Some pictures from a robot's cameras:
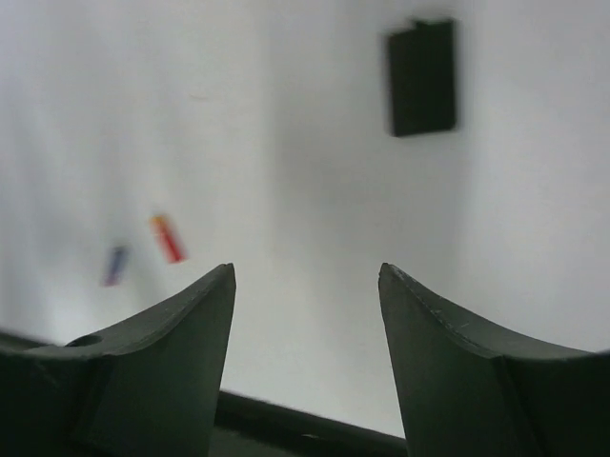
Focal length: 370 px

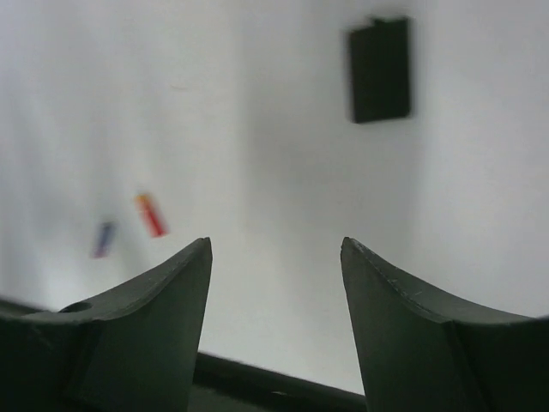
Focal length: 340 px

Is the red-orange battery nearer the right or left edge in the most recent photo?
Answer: Left
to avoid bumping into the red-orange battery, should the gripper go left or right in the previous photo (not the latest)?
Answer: Right
